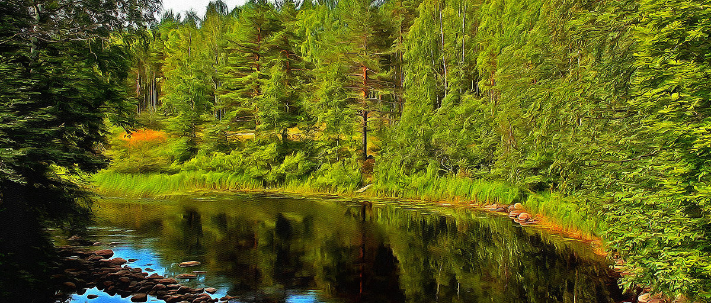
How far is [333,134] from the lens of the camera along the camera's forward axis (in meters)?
31.4

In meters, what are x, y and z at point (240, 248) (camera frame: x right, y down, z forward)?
(-3.15, 2.66, 14.65)

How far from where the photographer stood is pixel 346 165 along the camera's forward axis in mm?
29906

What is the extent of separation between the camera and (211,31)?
4897cm

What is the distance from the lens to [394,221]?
1928cm

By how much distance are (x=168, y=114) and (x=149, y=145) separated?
574cm

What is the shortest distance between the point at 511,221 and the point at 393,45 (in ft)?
53.5

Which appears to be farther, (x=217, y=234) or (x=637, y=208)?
(x=217, y=234)

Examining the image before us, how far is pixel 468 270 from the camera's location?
41.4ft

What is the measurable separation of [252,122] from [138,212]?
1461 cm

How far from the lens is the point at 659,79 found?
28.2 ft

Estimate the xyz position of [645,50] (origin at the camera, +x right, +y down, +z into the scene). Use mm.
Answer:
(4685, -1642, 8617)

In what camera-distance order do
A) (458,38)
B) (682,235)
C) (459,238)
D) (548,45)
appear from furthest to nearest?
1. (458,38)
2. (548,45)
3. (459,238)
4. (682,235)

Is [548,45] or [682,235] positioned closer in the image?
[682,235]

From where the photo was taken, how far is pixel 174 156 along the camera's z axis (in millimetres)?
34938

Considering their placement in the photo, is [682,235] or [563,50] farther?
[563,50]

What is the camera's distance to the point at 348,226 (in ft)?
60.1

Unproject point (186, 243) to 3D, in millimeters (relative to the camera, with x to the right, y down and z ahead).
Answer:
(-4764, 2595, 15023)

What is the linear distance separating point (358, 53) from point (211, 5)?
26.9 meters

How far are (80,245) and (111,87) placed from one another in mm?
4787

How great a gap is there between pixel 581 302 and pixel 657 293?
1.36 m

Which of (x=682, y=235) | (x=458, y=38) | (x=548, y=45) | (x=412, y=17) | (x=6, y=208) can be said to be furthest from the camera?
(x=412, y=17)

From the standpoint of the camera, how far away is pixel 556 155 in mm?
17656
